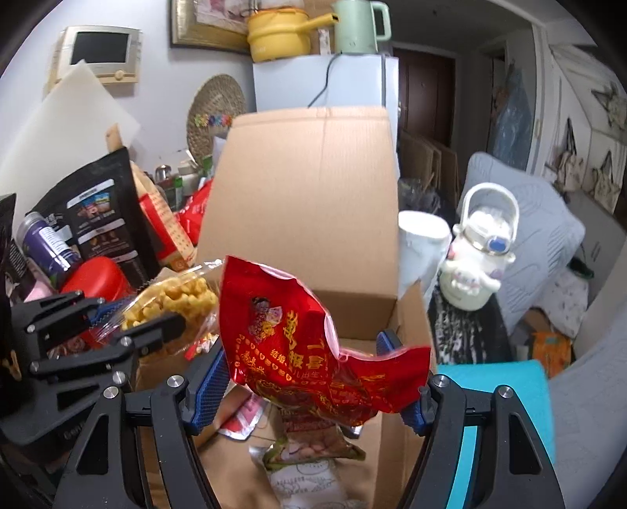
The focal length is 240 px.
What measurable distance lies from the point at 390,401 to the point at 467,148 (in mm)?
3392

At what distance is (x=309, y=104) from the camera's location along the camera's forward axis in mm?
691

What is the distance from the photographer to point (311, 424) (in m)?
0.15

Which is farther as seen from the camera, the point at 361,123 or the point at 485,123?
the point at 485,123

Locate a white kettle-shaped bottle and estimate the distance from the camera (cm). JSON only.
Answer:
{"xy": [478, 259], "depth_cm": 26.7}

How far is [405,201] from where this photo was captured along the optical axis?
1.524 ft

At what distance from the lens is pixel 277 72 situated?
633mm

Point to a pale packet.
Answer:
(309, 481)

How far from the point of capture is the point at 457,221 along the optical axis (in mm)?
568

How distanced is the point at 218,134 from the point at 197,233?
0.722ft

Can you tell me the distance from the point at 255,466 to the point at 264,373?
0.612 feet

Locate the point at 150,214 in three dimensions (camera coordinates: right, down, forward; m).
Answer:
(-0.200, -0.067, 0.255)

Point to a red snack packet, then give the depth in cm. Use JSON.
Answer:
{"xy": [314, 352], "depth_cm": 8.2}

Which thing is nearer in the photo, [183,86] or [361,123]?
[361,123]

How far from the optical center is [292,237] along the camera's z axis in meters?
0.25

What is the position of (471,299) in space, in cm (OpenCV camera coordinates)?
(24.1, 4.8, 29.6)

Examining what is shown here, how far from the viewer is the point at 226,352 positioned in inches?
3.69

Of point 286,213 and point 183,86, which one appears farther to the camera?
point 183,86

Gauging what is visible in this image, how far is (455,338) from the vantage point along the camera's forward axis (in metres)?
0.30

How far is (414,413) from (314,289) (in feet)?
0.59
